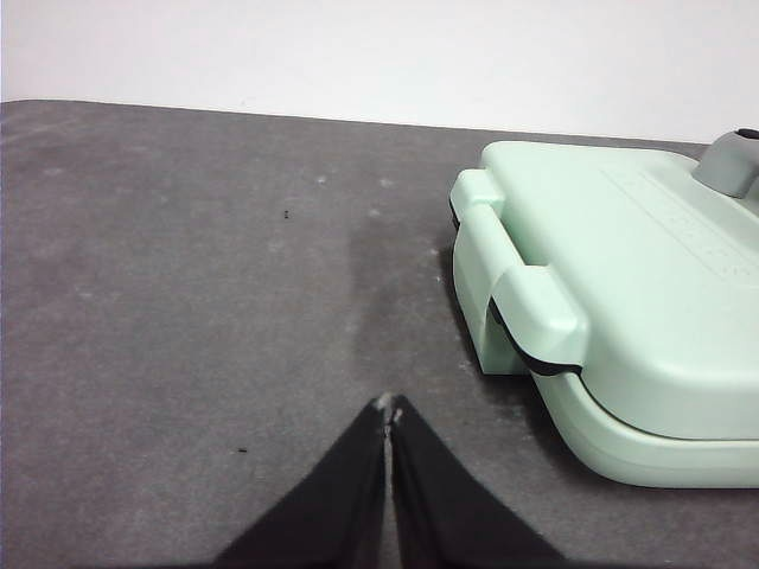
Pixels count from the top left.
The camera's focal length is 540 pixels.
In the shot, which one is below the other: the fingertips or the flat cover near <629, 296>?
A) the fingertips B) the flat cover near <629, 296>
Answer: A)
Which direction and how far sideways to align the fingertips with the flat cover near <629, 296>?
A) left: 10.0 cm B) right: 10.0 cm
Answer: B)
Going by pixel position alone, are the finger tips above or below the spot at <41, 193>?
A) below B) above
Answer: A)
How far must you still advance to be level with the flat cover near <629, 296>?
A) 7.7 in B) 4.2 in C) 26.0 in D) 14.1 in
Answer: B)
